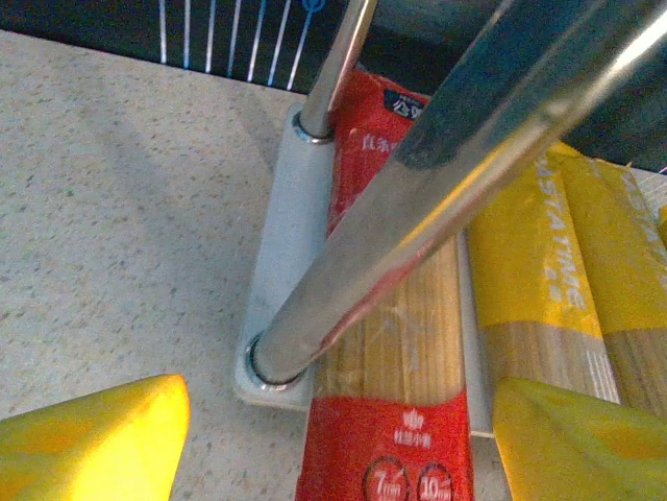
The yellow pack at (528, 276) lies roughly 18.5 centimeters from the fingertips.
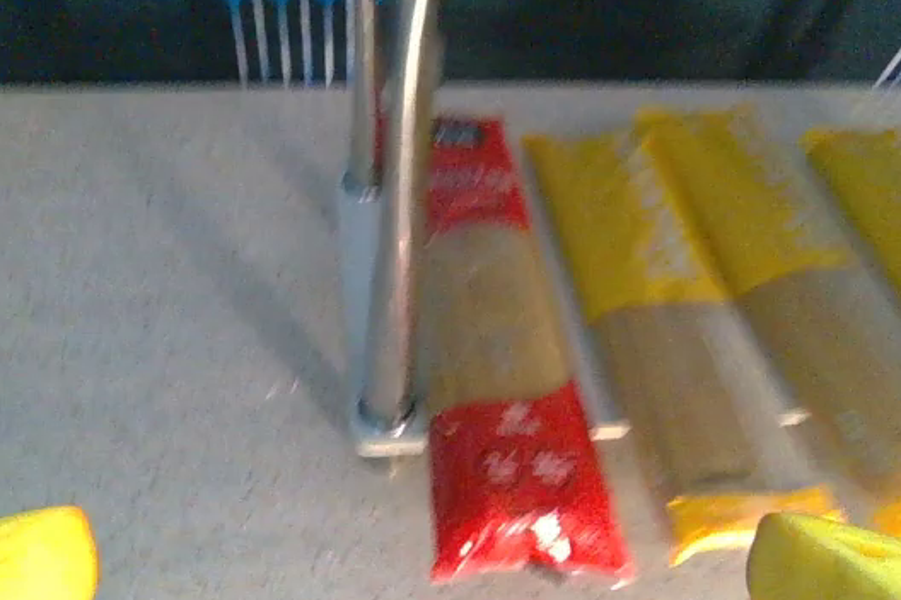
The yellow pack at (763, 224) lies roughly 37.2 centimeters from the fingertips.
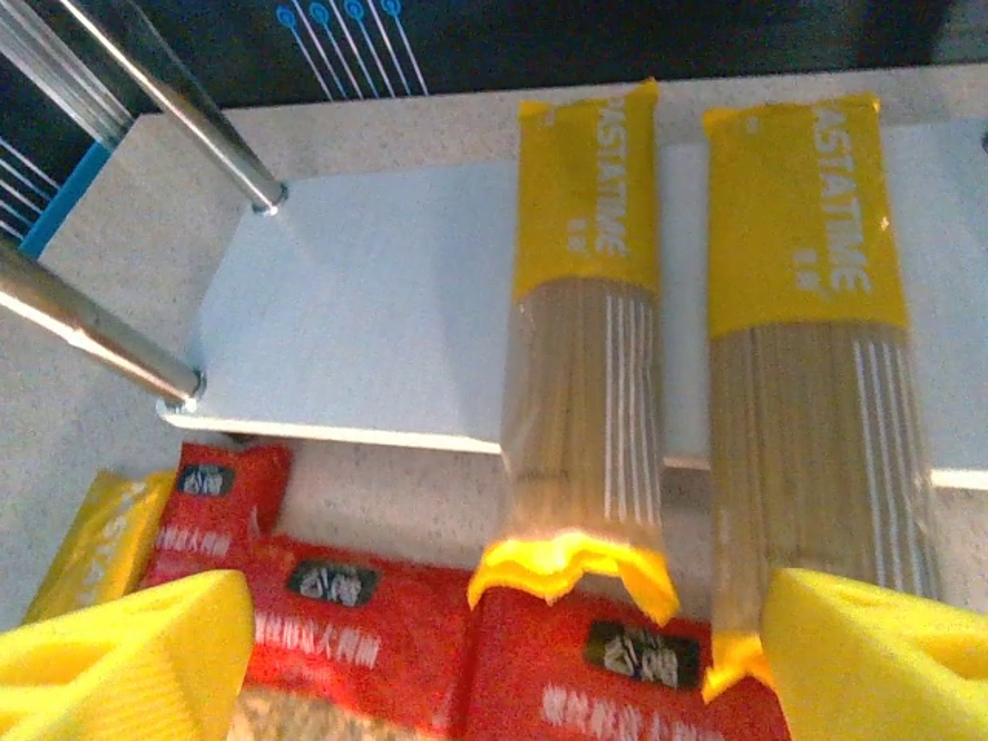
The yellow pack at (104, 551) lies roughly 39.9 centimeters from the fingertips.
